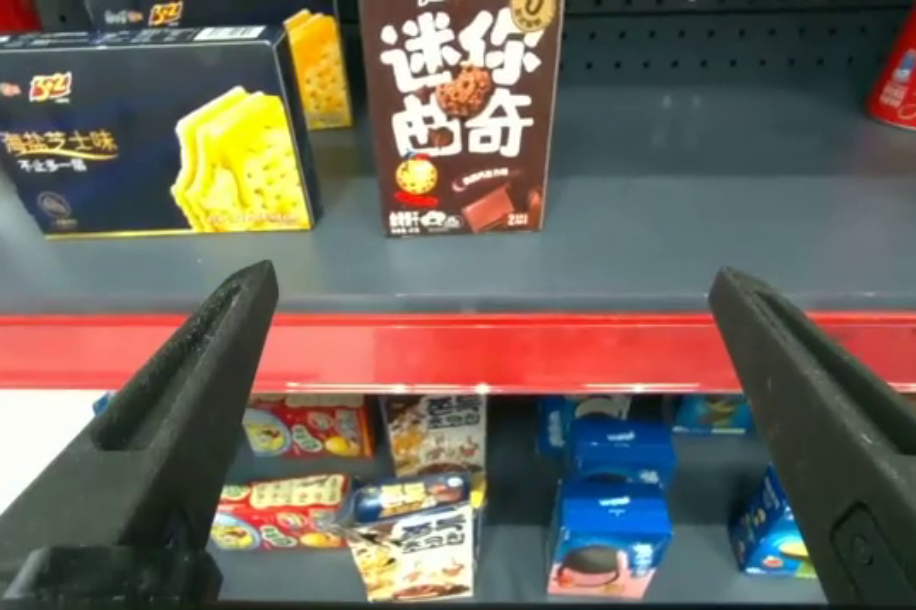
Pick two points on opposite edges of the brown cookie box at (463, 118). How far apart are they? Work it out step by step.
Real size ≈ 8.8 cm
Edges: (369, 118), (551, 118)
Apparent size = 551 - 369 = 182 px
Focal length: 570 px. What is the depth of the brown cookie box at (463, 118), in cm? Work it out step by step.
Distance from the camera = focal length * real size / apparent size = 570 * 8.8 / 182 = 27.6 cm
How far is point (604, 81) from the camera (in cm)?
49.0
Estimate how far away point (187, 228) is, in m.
0.323
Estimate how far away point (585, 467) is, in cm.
54.0
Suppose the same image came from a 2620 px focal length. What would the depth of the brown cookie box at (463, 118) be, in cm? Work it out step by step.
Distance from the camera = focal length * real size / apparent size = 2620 * 8.8 / 182 = 126.7 cm
